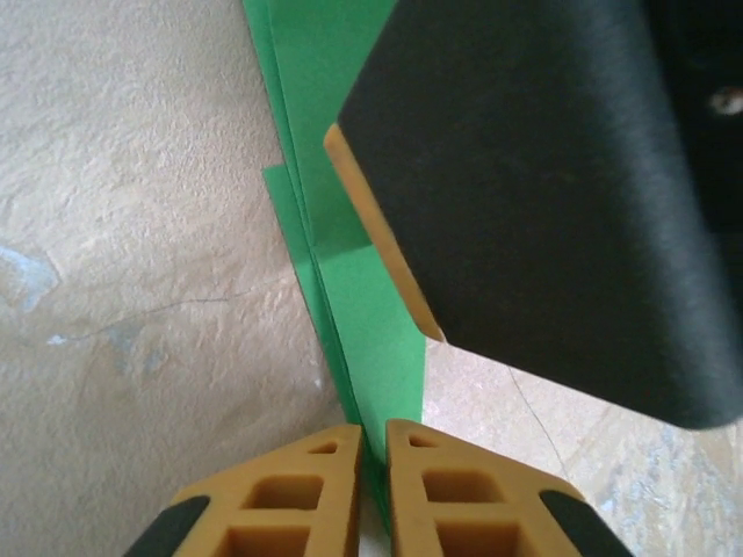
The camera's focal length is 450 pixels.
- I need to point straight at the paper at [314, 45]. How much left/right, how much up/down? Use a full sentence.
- For the TCP to aim directly at the paper at [314, 45], the required in-plane correction is 0.013 m to the left and 0.074 m up.
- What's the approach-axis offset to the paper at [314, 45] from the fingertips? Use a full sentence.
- The along-axis distance from the fingertips to the paper at [314, 45] works out to 0.044 m.
